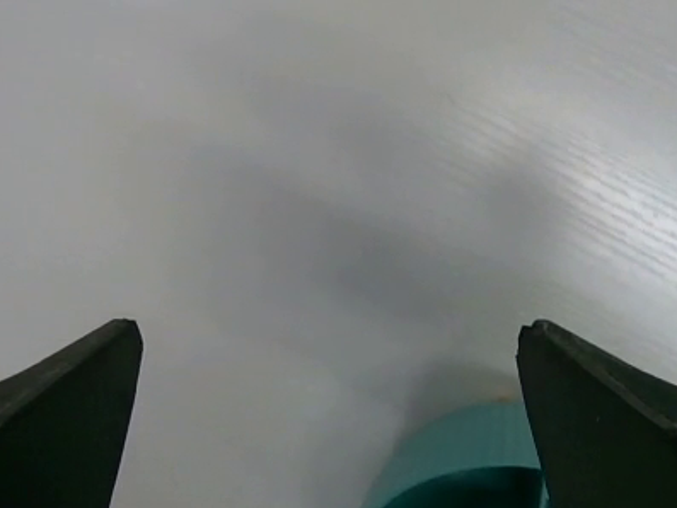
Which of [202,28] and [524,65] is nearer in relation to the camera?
[524,65]

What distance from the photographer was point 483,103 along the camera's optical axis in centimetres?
31.7

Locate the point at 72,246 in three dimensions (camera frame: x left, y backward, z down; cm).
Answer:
(15.2, -38.2, -0.4)

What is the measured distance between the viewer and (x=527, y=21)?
30.8 centimetres

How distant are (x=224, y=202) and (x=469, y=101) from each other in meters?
0.136

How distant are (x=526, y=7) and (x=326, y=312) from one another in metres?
0.177

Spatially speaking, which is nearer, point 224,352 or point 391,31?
point 391,31

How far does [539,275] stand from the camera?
1.048 feet

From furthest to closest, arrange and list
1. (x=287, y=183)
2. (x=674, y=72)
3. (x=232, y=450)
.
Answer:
(x=232, y=450), (x=287, y=183), (x=674, y=72)

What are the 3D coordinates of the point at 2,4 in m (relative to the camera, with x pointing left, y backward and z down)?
(0.192, -0.376, -0.142)

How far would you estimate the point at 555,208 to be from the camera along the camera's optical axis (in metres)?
0.314

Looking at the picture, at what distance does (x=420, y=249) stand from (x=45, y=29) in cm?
24.2

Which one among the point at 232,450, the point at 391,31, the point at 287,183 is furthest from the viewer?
the point at 232,450

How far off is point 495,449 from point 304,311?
132mm

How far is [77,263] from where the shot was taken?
15.05 inches

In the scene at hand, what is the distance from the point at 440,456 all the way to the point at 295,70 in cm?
19.7

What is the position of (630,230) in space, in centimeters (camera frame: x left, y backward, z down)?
(-13.4, -30.7, -1.1)

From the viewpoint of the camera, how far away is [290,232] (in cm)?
34.8

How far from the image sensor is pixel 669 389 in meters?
0.101

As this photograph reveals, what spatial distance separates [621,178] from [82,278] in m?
0.290

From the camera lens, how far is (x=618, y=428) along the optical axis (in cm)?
9.8

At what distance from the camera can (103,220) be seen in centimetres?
37.5

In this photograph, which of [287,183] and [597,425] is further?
[287,183]
